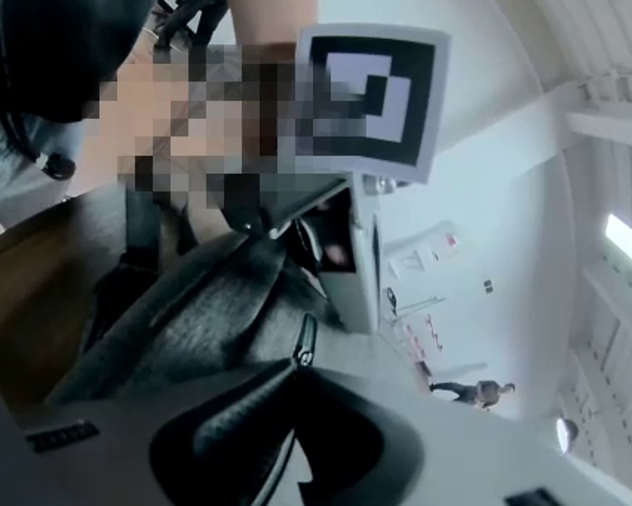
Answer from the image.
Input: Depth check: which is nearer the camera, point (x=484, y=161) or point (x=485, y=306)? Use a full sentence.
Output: Of point (x=484, y=161) and point (x=485, y=306), the shallower in depth is point (x=484, y=161).
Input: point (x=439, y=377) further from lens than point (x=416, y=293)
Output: Yes.
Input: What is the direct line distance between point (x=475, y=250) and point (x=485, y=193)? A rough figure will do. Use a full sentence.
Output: A string stretched from point (x=475, y=250) to point (x=485, y=193) would measure 0.7 meters.
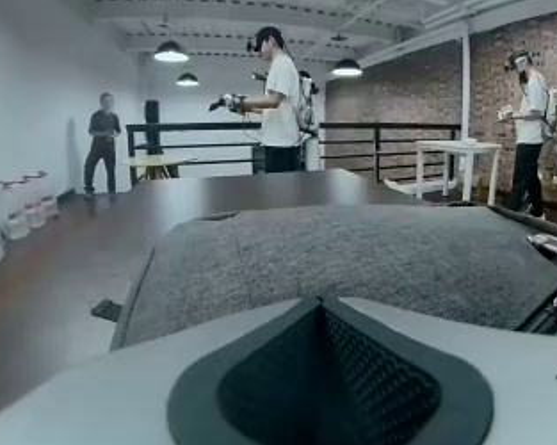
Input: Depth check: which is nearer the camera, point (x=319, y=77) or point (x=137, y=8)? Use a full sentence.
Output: Of point (x=319, y=77) and point (x=137, y=8), the shallower in depth is point (x=137, y=8).
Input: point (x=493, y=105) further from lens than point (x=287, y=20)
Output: No.
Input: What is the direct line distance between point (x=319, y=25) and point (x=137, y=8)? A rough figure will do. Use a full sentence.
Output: A string stretched from point (x=319, y=25) to point (x=137, y=8) would measure 3.0 meters.
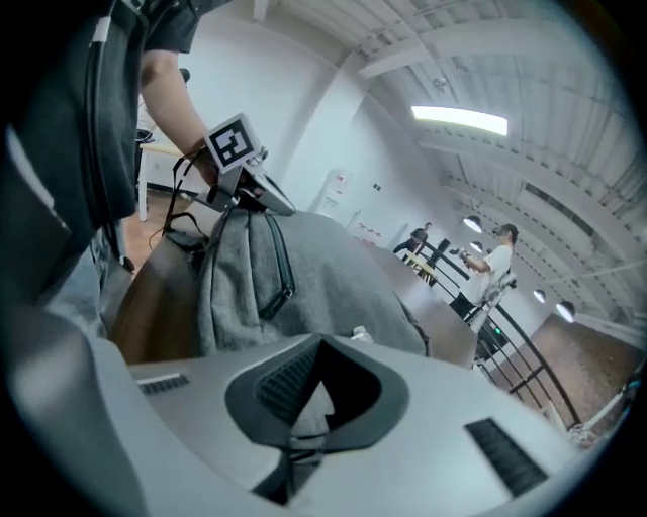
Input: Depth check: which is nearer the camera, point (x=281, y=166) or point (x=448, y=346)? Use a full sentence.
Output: Of point (x=281, y=166) and point (x=448, y=346), the shallower in depth is point (x=448, y=346).
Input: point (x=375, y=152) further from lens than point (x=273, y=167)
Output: Yes.
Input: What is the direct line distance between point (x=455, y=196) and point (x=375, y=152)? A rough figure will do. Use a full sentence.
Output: A string stretched from point (x=455, y=196) to point (x=375, y=152) would measure 3.7 meters.
